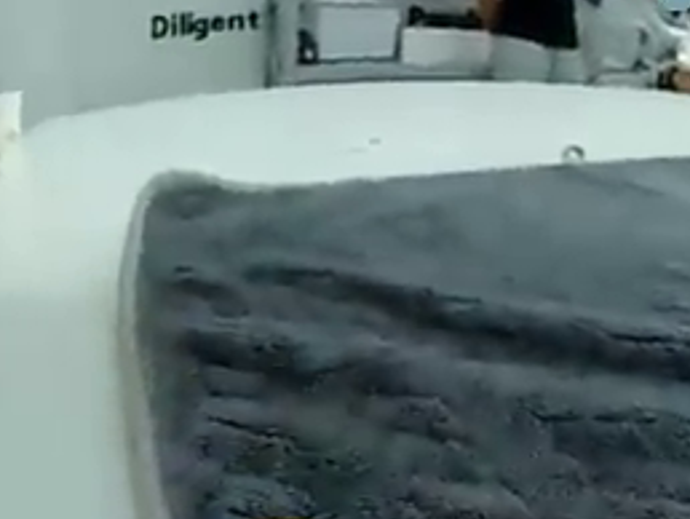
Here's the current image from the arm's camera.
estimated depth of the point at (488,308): 0.21 m.
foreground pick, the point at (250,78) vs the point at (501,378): The point at (501,378).
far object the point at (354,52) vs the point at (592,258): The point at (354,52).
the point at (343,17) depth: 2.29 m.
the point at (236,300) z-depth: 0.24 m.
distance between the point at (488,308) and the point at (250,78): 2.62 m.
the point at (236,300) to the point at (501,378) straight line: 0.12 m.
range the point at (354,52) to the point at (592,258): 2.31 m.
